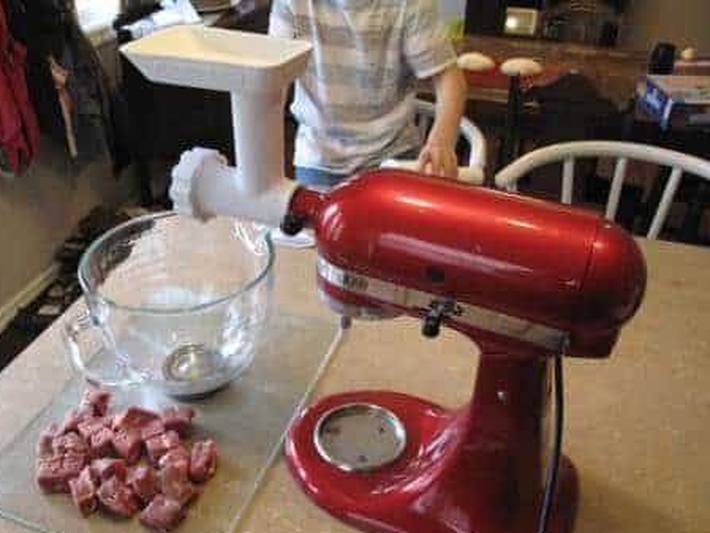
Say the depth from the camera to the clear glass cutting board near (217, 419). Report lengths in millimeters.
1224 millimeters.

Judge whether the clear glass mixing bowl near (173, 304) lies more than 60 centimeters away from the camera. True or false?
True.

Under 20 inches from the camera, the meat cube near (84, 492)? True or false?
False.

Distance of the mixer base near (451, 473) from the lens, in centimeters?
108.9 centimeters.

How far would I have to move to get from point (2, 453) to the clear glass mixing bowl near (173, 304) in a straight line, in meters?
0.278 meters.

